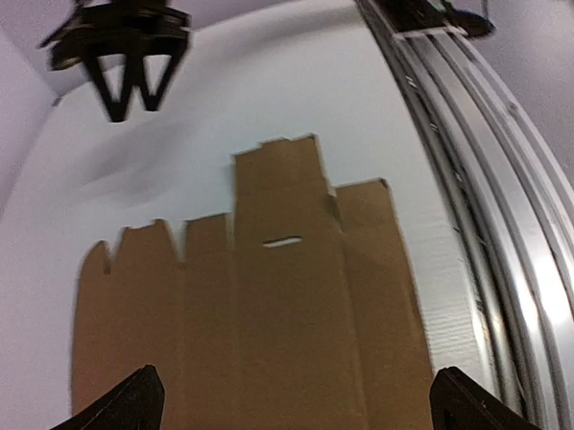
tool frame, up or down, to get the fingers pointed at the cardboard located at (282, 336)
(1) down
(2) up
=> (1) down
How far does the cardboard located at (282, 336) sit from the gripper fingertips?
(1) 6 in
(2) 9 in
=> (1) 6 in
